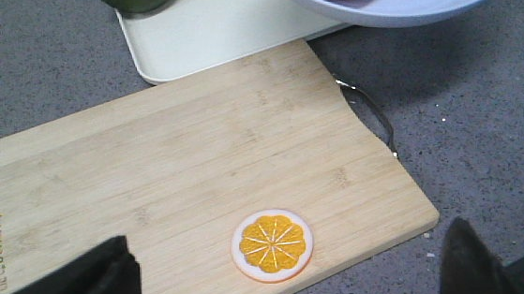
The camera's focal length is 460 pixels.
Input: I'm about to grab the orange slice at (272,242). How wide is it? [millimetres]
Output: roughly 58 millimetres
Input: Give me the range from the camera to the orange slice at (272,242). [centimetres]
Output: roughly 32.7 centimetres
